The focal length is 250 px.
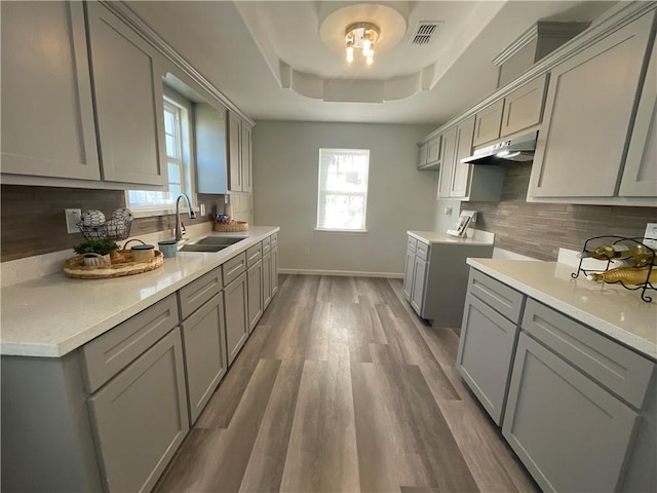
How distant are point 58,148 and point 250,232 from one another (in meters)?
2.03

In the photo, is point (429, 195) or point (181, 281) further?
point (429, 195)

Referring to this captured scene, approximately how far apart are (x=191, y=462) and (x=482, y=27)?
3.23 metres

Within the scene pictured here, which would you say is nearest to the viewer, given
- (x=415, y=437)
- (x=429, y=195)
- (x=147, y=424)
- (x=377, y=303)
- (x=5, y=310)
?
(x=5, y=310)

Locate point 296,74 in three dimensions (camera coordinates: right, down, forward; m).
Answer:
(-0.37, -1.94, 2.83)

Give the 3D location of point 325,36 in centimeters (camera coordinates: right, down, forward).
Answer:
(-2, -167, 200)

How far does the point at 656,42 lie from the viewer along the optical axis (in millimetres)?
1098

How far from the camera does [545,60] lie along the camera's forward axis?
5.29ft

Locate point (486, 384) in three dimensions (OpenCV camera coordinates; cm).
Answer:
(101, 89, 162)

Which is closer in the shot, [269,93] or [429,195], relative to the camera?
[269,93]

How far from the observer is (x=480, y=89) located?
2668 millimetres

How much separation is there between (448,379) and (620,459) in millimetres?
1197

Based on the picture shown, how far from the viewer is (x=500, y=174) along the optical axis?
2590mm

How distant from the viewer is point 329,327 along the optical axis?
2768 millimetres

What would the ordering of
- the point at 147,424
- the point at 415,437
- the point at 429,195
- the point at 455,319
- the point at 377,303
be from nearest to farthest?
the point at 147,424 → the point at 415,437 → the point at 455,319 → the point at 377,303 → the point at 429,195

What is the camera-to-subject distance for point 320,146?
13.7 feet

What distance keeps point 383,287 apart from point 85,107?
12.4 feet

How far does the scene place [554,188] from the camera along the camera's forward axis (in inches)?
62.9

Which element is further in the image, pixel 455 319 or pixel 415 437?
pixel 455 319

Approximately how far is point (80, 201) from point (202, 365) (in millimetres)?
1192

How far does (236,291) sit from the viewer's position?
2.08 meters

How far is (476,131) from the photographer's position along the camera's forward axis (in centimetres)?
251

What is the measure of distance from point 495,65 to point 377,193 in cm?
230
